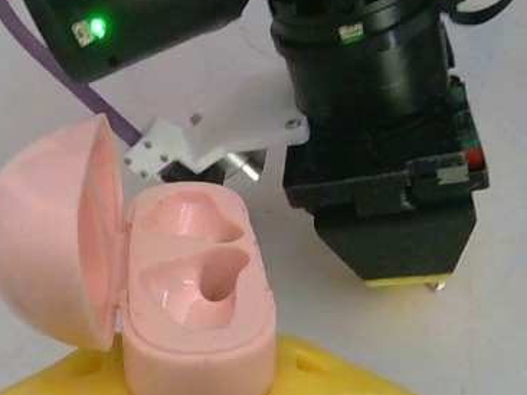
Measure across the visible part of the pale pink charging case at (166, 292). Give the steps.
True size ≈ 4.5 cm
Opposite edges: (25, 151), (267, 394)
Size in pixels = sqrt((267 - 25)^2 + (394 - 151)^2) = 343 px
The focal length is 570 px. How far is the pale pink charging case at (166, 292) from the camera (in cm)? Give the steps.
Distance = focal length * true size / size in pixels = 570 * 4.5 / 343 = 7.5 cm
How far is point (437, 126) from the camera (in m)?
0.192
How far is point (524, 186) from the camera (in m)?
0.308
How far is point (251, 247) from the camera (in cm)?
8.4
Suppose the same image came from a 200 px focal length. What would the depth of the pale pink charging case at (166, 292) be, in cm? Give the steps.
Distance = focal length * true size / size in pixels = 200 * 4.5 / 343 = 2.6 cm
